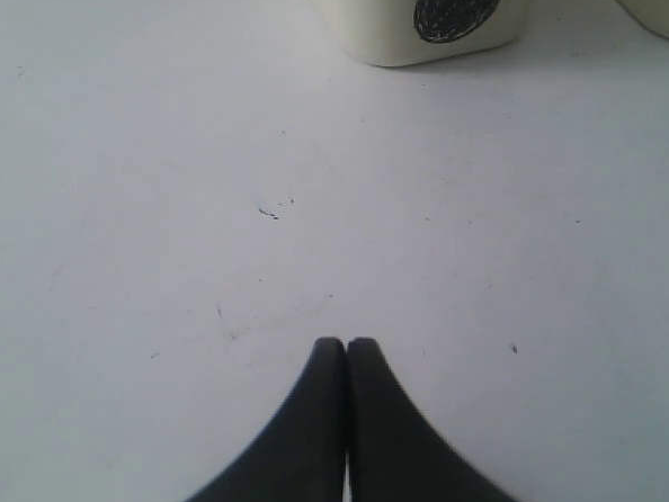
Q: How much farther off is the surface at column 425, row 136 than the surface at column 148, row 335? Answer in cm. Leave out the unit.
A: 10.5
Q: What's the distance between the surface at column 534, row 456 and the surface at column 148, row 335? Answer in cm. Leave out the unit.
A: 16.8
Q: Which is the far one, the surface at column 444, row 415 or the surface at column 282, row 177?
A: surface at column 282, row 177
Q: Tell me how far it is between the surface at column 425, row 136 and the surface at column 605, row 430. Answer in cm. Leave out the unit.
A: 20.4
Q: What depth would a depth sensor at the camera report for the surface at column 605, row 430? Answer in cm. Leave out the unit.
A: 22.1
Q: What distance separates the surface at column 534, row 456 from the camera? Answer in cm. Leave out the unit.
A: 21.4
Q: What distance is there between the surface at column 282, row 177 and the surface at column 648, row 486? Answer in cm. Leave out the unit.
A: 23.1
Q: How far does the surface at column 648, row 486 lie from the point of view of this shot? Answer in cm. Leave out the unit.
A: 20.6
